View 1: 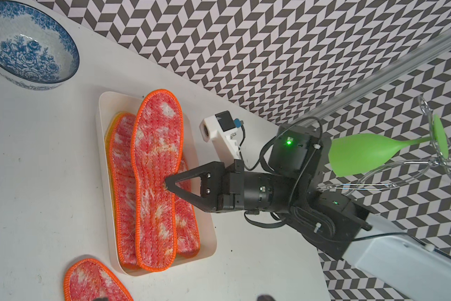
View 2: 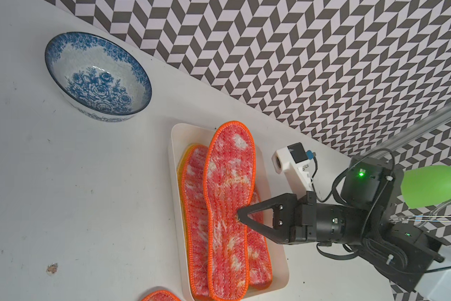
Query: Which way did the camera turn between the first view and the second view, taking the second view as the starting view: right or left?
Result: right
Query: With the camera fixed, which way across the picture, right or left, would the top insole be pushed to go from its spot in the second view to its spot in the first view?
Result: left
